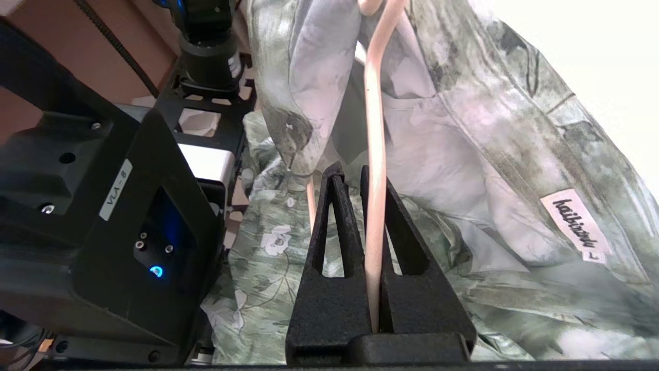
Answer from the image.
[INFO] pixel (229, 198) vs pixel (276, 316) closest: Pixel (276, 316)
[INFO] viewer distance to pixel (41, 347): 34.1 cm
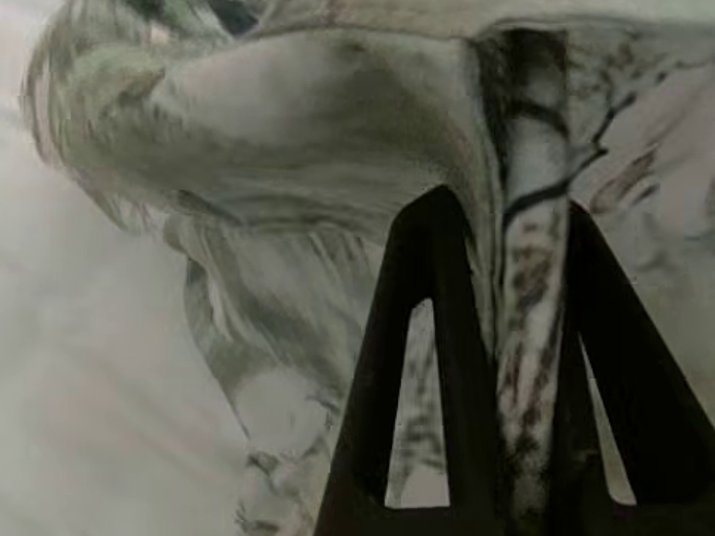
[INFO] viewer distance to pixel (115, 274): 41.1 cm
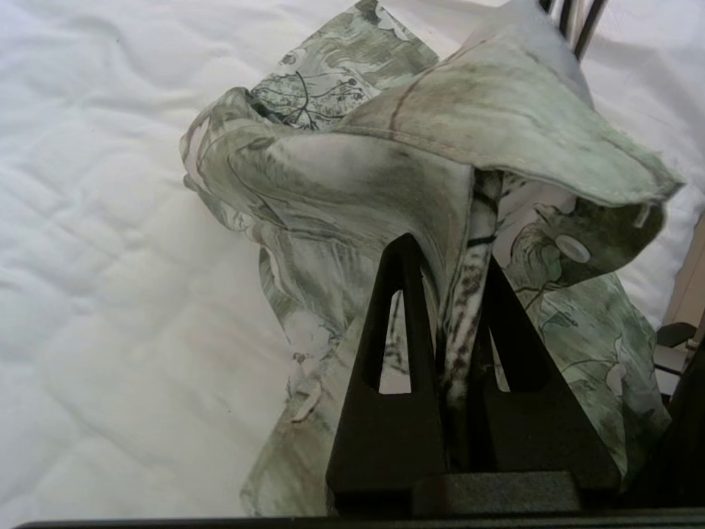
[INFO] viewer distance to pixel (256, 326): 38.4 cm
